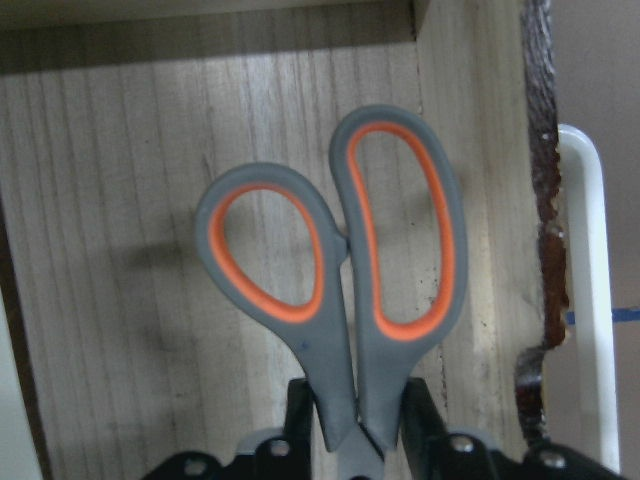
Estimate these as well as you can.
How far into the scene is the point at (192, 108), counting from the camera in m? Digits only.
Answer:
0.191
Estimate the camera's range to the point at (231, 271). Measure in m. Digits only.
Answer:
0.129
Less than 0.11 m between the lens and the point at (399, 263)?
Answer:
no
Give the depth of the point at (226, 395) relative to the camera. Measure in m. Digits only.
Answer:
0.203
